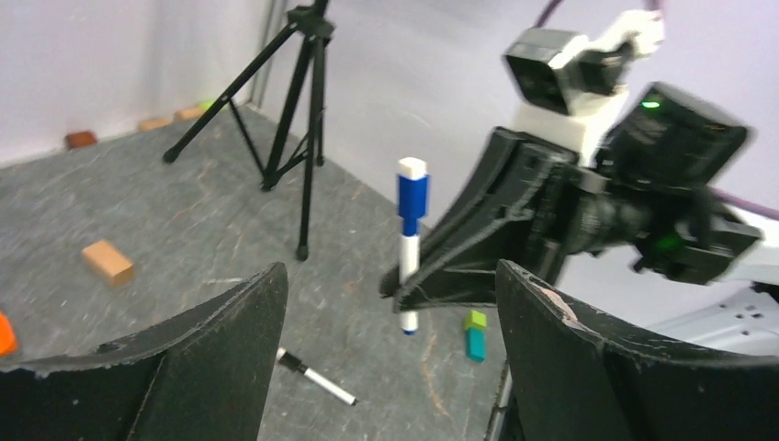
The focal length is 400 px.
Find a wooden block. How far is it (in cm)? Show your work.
Pixel: (107, 261)
Edge pixels: (90, 245), (128, 281)
Size in pixels = √((128 - 90)² + (281 - 245)²) = 52 px
True size ≈ 5.7 cm
Distance from the camera = focal length × true size / size in pixels = 400 × 5.7 / 52 = 43.8 cm
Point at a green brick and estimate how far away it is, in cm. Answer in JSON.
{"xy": [477, 319], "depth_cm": 63.9}
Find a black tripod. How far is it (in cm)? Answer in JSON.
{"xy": [307, 22], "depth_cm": 49.3}
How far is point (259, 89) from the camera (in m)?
0.874
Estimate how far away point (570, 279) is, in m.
0.769
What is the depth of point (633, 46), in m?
0.198
